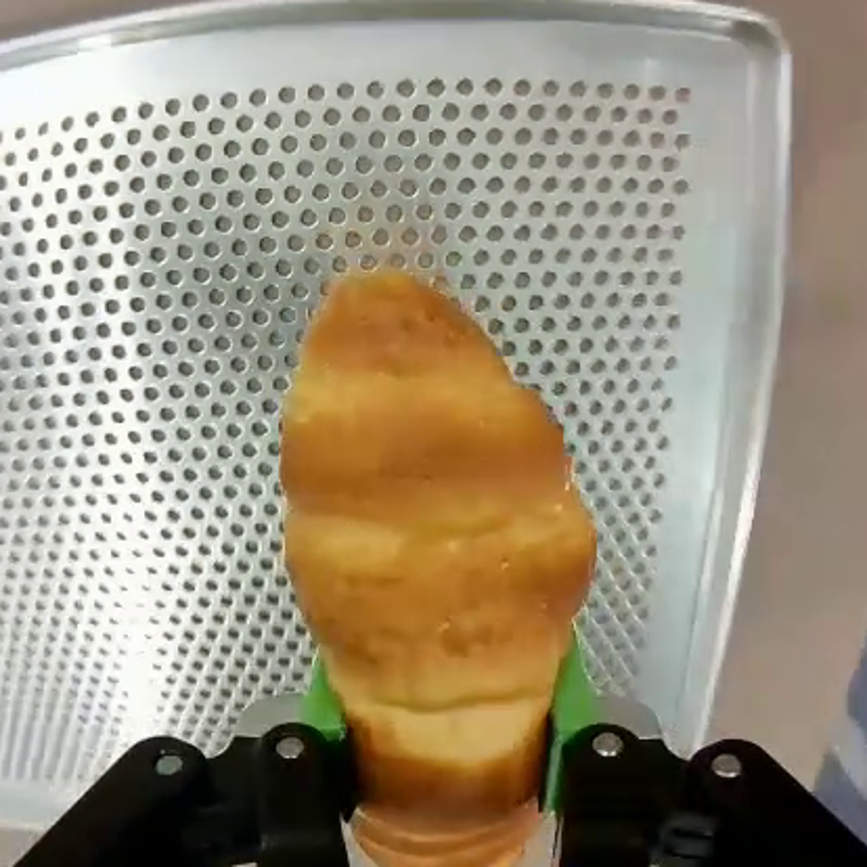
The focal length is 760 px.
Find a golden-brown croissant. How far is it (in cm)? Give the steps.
Location: (438, 549)
Edge pixels: (307, 616), (593, 545)
Size in pixels = sqrt((593 - 307)^2 + (616 - 545)^2) = 295 px
True size ≈ 4.4 cm
Depth = focal length * true size / size in pixels = 760 * 4.4 / 295 = 11.3 cm
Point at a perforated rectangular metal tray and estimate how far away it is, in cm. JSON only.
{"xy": [61, 246], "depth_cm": 20.0}
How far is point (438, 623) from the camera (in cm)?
10.3
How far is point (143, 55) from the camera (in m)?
0.181
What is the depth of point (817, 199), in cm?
21.8
